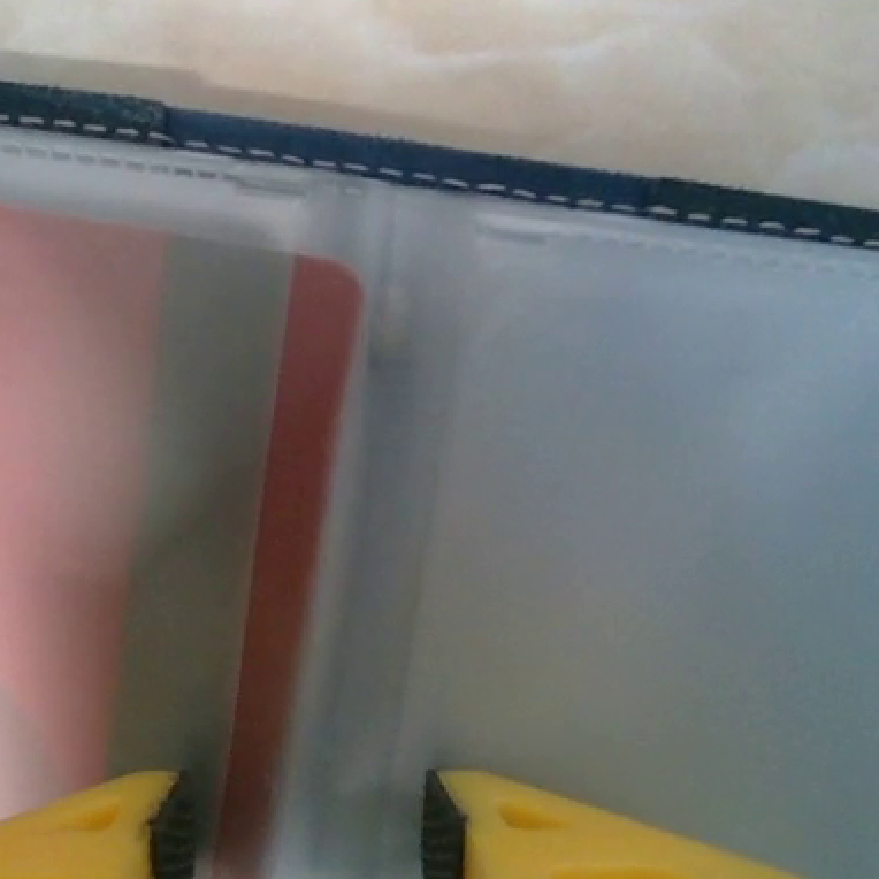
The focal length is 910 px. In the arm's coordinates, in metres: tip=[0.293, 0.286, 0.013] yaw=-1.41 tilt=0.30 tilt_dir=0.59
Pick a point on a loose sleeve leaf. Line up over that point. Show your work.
Loose sleeve leaf: at (196, 567)
Going straight down, the gripper lands at: (312, 813)
Offset right in the image: about -0.011 m
Offset up in the image: about 0.027 m
Image right, in the arm's axes = (cos(yaw), sin(yaw)) = (cos(-1.41), sin(-1.41)) = (0.160, -0.987)
Image up, in the arm's axes = (-sin(yaw), cos(yaw)) = (0.987, 0.160)
Move = offset right * image right + offset up * image up = -0.011 * (0.160, -0.987) + 0.027 * (0.987, 0.160) = (0.025, 0.015) m
Goal = tip + move = (0.293, 0.286) + (0.025, 0.015) = (0.318, 0.301) m
Distance to move = sqrt(0.025^2 + 0.015^2) = 0.029 m
Already lined up (within 0.02 m)? 0.029 >= 0.02, so no
